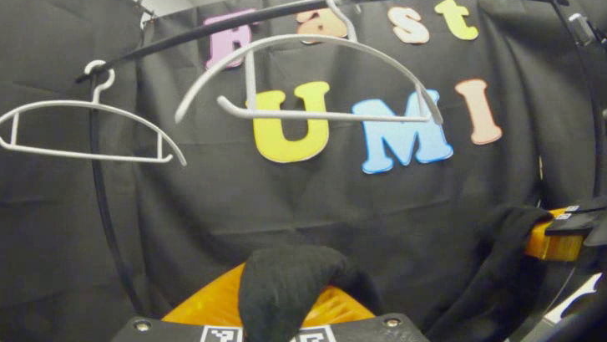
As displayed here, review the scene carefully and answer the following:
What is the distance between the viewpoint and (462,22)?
0.90 meters

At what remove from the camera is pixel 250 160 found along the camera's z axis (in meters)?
1.02

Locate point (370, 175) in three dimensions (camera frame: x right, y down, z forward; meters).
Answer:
(0.246, 0.024, 0.969)

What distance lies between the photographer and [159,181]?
1010 millimetres

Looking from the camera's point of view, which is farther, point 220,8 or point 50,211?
point 220,8

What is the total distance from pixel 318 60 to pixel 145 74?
854 mm

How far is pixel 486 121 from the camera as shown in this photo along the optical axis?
0.91m

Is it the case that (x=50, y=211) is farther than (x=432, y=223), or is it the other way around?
(x=432, y=223)

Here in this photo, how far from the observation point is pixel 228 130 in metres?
1.05

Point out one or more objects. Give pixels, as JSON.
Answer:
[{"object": "black cloth wall", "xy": [7, 71]}]

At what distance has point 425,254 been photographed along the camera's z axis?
89.2 cm

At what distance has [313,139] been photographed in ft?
3.28

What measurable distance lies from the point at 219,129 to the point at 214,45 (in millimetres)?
510

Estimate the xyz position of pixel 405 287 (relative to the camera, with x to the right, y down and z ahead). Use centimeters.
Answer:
(39.1, 51.0, 87.6)

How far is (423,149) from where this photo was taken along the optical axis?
3.146 ft

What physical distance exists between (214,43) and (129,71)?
48.2 cm

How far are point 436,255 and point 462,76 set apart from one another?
0.82 m
